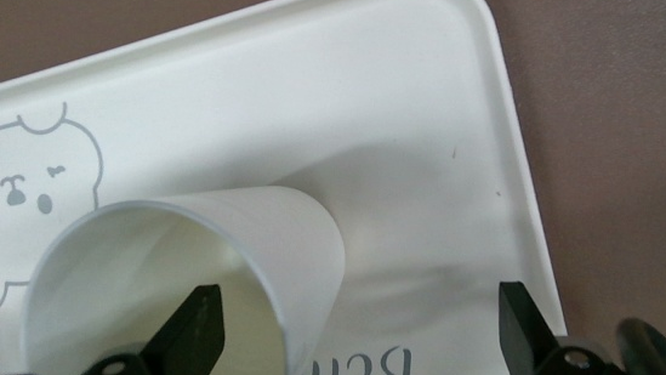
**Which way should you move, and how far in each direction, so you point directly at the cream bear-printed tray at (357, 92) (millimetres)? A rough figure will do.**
left 3 mm, up 67 mm

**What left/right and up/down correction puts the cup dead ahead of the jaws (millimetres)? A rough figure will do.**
left 77 mm, up 13 mm

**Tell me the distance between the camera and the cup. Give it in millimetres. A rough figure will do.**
150 mm

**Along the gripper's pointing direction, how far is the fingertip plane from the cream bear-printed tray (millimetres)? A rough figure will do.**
35 mm

